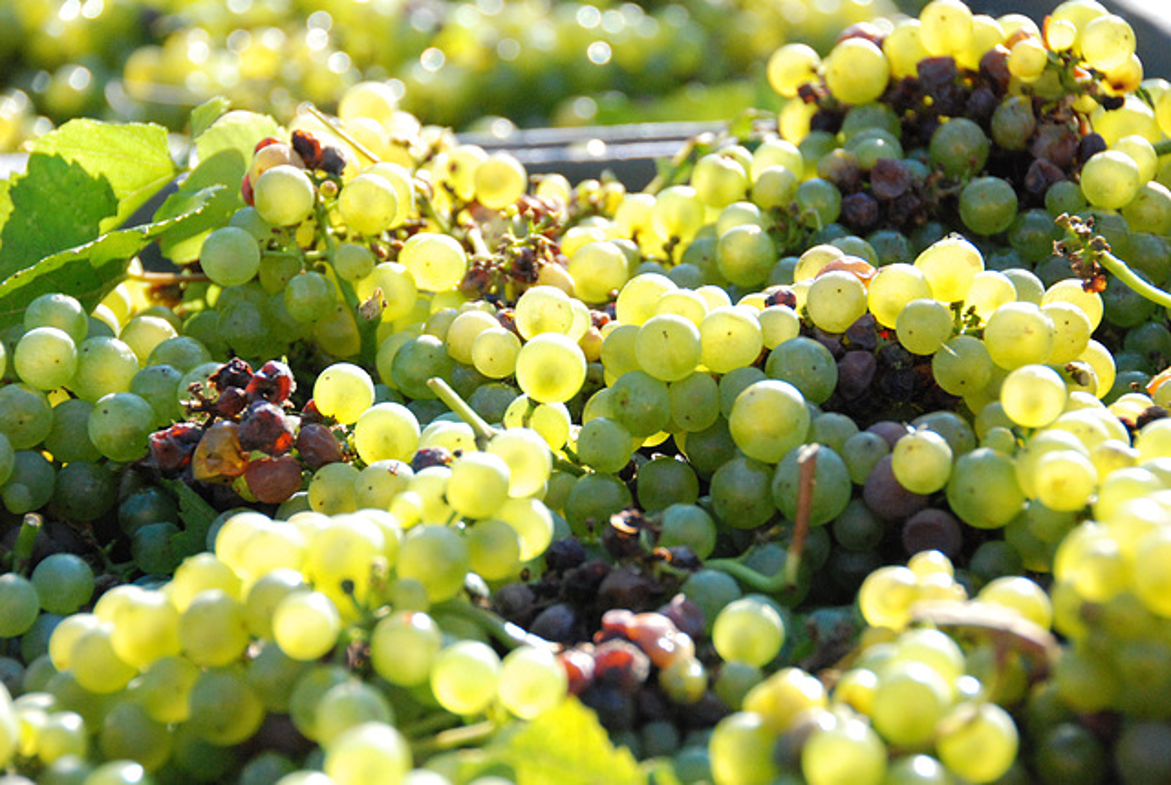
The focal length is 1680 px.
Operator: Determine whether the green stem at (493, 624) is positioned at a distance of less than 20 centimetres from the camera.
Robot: nope
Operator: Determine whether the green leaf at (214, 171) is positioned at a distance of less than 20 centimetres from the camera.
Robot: nope
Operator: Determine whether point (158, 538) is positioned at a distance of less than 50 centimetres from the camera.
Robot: yep
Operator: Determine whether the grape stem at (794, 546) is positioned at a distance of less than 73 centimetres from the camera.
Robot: yep
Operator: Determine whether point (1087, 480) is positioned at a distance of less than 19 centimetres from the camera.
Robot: nope
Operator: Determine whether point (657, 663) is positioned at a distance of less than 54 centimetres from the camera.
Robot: yep
